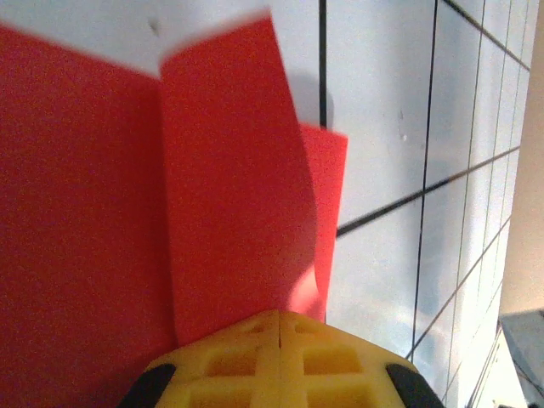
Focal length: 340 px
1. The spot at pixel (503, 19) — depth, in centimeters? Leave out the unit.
28
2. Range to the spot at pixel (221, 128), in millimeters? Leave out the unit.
70
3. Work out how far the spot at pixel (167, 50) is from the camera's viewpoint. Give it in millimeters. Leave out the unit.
64
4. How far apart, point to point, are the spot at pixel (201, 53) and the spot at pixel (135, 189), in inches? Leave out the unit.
1
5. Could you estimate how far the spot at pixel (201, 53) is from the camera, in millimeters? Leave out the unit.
66
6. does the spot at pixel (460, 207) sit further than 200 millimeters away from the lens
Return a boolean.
true
